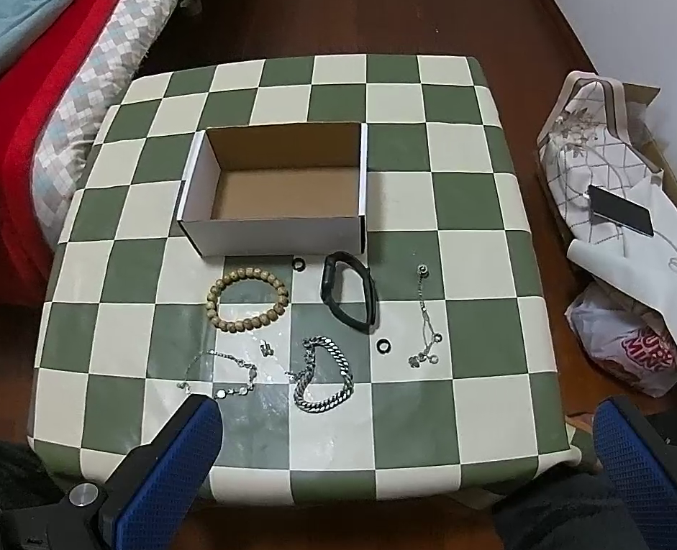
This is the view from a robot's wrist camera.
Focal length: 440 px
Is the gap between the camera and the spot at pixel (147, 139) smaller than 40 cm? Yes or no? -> No.
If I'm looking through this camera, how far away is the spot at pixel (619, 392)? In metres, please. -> Its depth is about 0.750 m.
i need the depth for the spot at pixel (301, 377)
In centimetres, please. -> 39.3 cm.
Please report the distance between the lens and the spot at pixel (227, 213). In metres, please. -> 0.473 m or so.
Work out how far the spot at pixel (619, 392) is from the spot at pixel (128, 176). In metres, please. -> About 0.941 m apart.
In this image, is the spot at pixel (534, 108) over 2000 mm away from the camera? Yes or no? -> No.
